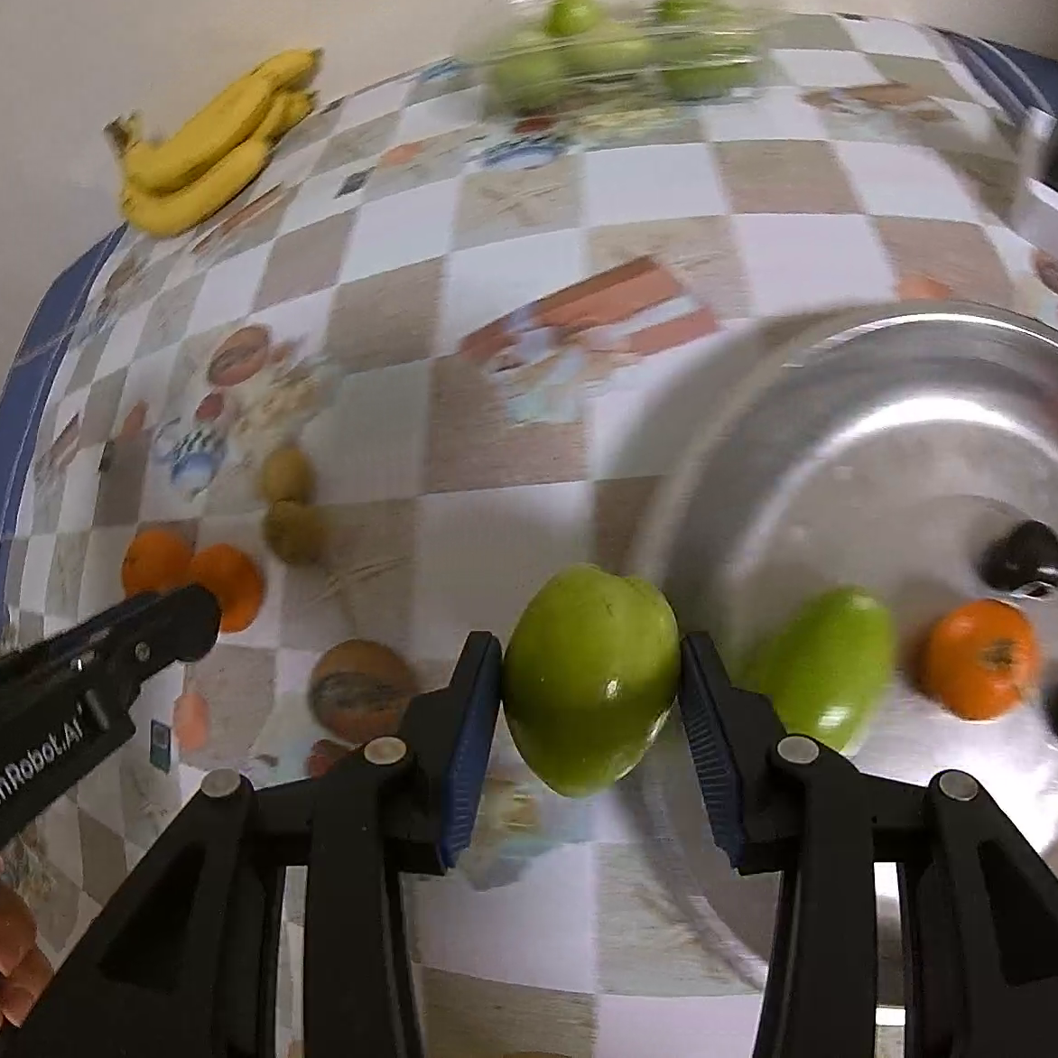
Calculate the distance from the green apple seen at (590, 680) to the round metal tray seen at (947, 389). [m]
About 0.164 m
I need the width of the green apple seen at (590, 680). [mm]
About 37 mm
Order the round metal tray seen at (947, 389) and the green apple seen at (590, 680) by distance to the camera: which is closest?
The green apple
